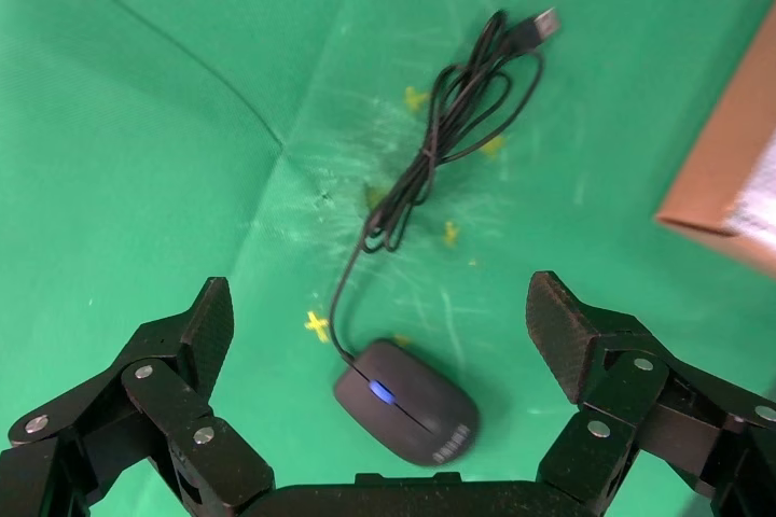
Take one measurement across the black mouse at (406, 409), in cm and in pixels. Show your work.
Actual size: about 6.1 cm
Opposite edges: (382, 443), (435, 370)
Size in the image = sqrt((435 - 382)^2 + (443 - 370)^2) = 90 px
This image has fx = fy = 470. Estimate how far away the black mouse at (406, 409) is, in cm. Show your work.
Distance = focal length * actual size / size in the image = 470 * 6.1 / 90 = 31.9 cm
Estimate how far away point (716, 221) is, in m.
0.28
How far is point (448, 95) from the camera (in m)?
0.26
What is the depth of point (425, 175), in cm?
26.8
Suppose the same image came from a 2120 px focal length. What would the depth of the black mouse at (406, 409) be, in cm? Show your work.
Distance = focal length * actual size / size in the image = 2120 * 6.1 / 90 = 143.7 cm
